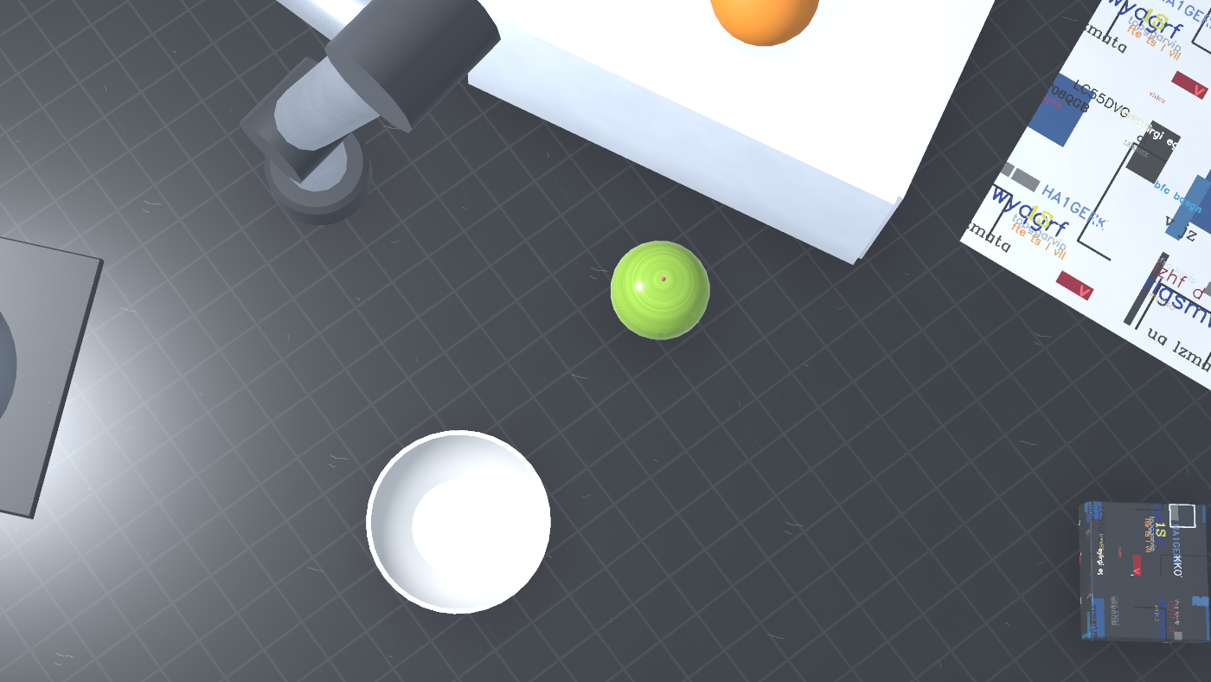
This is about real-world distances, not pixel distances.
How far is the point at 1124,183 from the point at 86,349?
0.711m

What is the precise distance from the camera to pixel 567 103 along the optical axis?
4.388 feet

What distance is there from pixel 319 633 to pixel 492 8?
415mm

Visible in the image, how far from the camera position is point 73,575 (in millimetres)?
1314

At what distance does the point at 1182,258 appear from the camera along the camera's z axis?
139.2 centimetres

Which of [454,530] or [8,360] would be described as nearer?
[8,360]

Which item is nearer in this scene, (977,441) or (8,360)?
(8,360)

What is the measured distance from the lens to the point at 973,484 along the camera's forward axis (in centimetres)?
135.4

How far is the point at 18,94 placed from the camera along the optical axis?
1.378 meters

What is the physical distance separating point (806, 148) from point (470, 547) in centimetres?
33.9

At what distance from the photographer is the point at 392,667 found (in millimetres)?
1311

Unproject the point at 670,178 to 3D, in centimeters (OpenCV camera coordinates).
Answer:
(4.4, -11.0, 138.7)

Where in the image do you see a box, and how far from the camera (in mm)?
[1143, 572], 1319 mm

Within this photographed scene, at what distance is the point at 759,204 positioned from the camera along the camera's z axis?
1351mm

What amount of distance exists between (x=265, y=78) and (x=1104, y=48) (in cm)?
58.2

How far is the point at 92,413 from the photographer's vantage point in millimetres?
1336

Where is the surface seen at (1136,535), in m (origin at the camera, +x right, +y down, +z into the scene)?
(0.345, 0.126, 1.323)
